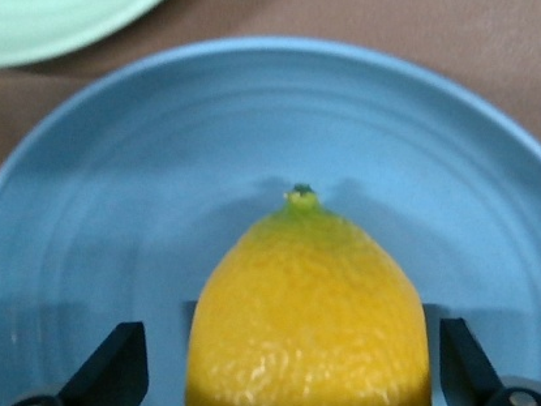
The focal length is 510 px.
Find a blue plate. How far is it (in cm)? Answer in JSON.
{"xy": [297, 127], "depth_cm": 14.2}
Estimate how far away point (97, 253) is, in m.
0.154
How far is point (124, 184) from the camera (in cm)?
14.9
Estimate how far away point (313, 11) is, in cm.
14.8
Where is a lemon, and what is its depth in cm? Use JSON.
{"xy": [308, 324], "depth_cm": 10.6}
